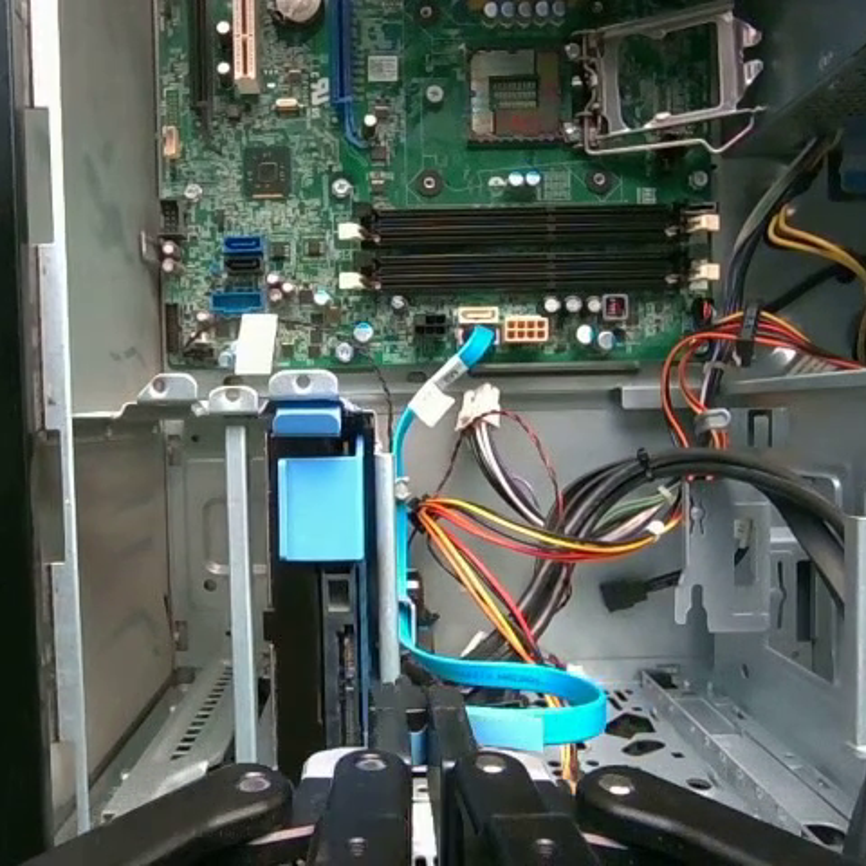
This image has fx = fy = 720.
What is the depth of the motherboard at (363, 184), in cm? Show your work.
Physical size ≈ 24.1 cm
Opposite edges: (161, 184), (709, 184)
Size in the image = 709 − 161 = 548 px
Distance = focal length × physical size / size in the image = 720 × 24.1 / 548 = 31.7 cm
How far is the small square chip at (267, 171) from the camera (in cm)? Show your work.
Physical size ≈ 2.3 cm
Opposite edges: (267, 147), (267, 199)
Size in the image = 199 − 147 = 52 px
Distance = focal length × physical size / size in the image = 720 × 2.3 / 52 = 31.8 cm
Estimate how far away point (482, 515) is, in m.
0.265
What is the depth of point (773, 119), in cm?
28.1
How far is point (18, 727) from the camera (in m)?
0.166
